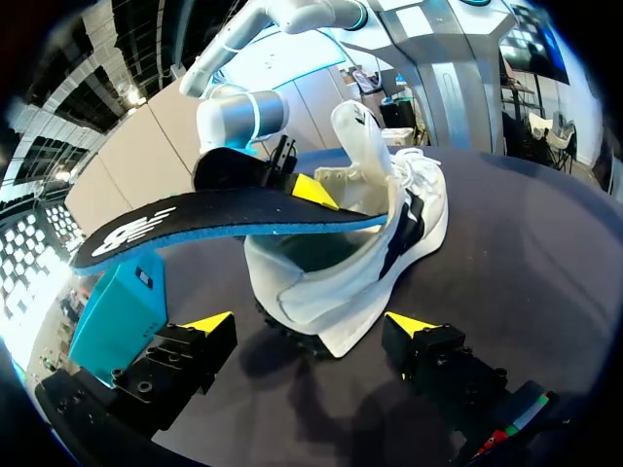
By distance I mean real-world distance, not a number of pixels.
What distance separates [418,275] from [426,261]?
0.021 m

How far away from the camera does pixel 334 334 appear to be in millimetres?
153

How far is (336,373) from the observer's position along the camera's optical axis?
154mm

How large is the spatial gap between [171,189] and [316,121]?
193.2cm

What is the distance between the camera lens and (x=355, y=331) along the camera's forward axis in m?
0.161

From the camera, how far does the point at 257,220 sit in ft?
0.303

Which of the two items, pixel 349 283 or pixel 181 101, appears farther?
pixel 181 101

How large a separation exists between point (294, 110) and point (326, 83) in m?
0.682

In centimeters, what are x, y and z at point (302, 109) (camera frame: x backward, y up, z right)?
(-220.6, 160.7, -9.3)

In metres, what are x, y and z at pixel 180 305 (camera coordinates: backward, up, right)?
(-0.337, -0.133, -0.257)

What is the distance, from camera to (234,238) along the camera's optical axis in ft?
1.440

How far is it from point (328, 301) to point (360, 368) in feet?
0.244

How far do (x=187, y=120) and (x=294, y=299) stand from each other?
7.257ft

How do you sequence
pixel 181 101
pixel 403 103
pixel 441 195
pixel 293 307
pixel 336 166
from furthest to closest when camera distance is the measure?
pixel 403 103, pixel 181 101, pixel 336 166, pixel 441 195, pixel 293 307

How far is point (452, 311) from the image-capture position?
0.475 ft

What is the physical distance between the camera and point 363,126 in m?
0.164

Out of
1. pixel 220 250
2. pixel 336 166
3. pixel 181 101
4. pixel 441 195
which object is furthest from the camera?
pixel 181 101

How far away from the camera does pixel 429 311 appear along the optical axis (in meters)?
0.157

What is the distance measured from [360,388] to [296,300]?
9.8 cm

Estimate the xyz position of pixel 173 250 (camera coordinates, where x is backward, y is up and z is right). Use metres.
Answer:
(-0.594, -0.041, -0.465)

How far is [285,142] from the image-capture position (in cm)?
21.5

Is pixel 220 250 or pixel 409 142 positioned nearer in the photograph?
pixel 220 250

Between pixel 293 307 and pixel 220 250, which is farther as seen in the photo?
pixel 220 250
